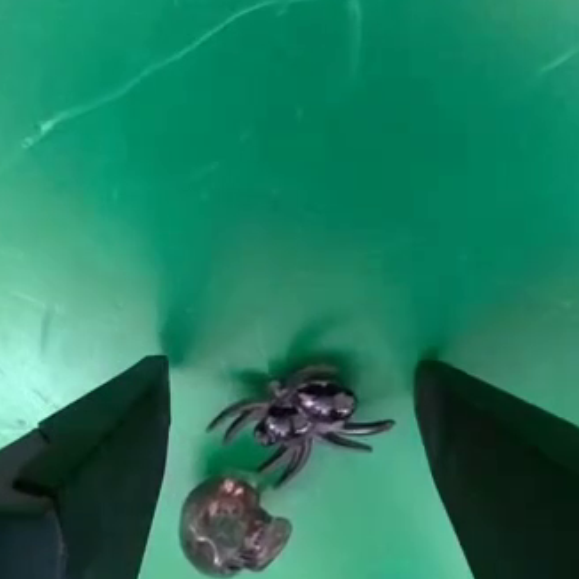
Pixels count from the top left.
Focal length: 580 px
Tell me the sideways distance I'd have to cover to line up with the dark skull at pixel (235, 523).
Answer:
left by 1.2 cm
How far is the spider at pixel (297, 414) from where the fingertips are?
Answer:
0.7 cm
